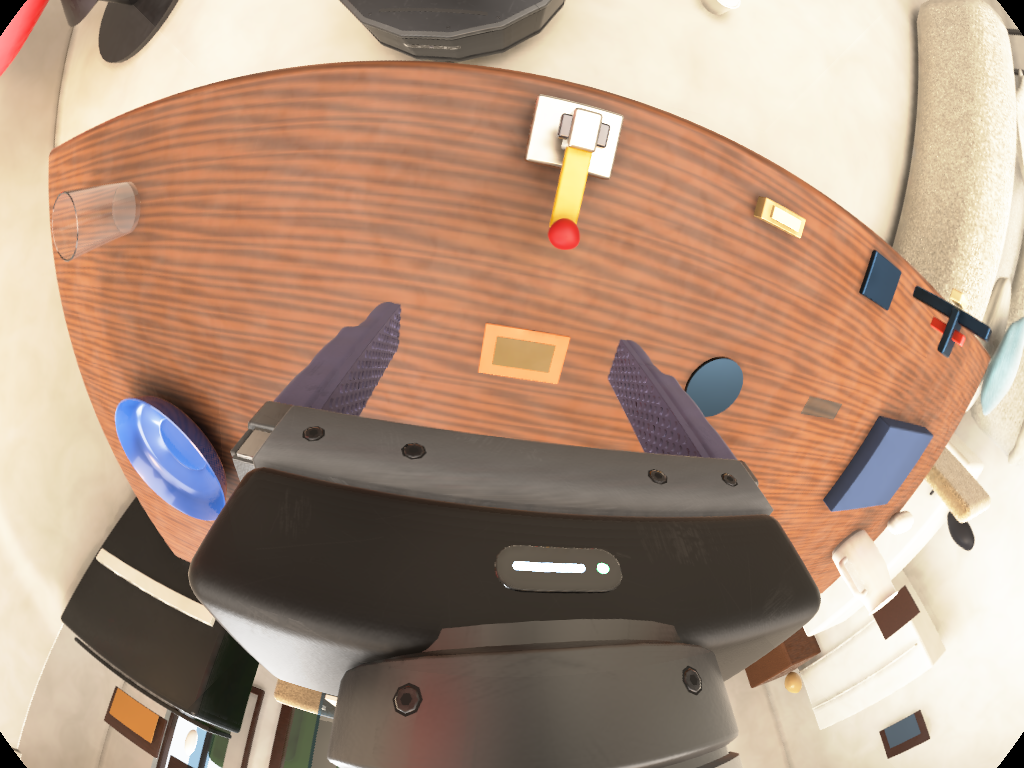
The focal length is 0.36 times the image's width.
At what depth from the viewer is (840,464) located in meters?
0.471

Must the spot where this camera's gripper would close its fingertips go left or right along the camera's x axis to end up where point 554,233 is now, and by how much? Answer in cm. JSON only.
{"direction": "right", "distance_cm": 2.9}

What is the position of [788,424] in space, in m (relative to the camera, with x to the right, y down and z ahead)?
(0.381, 0.056, 0.414)

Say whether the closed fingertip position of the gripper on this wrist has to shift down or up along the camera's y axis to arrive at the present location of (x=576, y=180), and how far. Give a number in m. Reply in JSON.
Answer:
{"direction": "up", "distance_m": 0.117}

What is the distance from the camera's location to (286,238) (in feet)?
0.937

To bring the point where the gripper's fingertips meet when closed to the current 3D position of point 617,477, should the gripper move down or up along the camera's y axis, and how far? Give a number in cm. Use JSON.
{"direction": "down", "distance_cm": 4.0}

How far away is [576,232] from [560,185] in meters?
0.036

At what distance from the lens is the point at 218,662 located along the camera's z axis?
1.078 meters

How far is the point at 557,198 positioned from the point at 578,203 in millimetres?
15

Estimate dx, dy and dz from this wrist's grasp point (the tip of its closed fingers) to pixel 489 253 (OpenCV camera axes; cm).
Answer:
(-1.8, -9.1, 12.0)

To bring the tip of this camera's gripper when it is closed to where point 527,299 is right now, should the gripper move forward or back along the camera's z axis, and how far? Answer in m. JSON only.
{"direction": "forward", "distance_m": 0.143}

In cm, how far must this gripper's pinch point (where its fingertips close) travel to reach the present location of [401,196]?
18.8

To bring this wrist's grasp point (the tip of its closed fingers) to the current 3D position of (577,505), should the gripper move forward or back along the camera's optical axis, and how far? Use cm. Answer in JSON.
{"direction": "back", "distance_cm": 12.1}

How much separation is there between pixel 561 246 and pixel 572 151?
0.068m

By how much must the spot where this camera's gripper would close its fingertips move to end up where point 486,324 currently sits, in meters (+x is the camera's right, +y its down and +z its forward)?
(-0.022, -0.033, 0.152)

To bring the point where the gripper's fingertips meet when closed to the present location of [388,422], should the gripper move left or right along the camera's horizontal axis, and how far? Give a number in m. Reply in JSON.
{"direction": "left", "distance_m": 0.024}

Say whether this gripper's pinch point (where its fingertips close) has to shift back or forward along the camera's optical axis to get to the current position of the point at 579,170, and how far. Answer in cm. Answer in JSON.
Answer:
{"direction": "forward", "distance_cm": 3.6}

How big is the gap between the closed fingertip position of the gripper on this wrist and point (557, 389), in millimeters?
199

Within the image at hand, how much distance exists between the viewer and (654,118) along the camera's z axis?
0.243m

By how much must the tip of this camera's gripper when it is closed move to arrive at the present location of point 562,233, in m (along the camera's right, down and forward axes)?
(0.034, -0.076, 0.042)
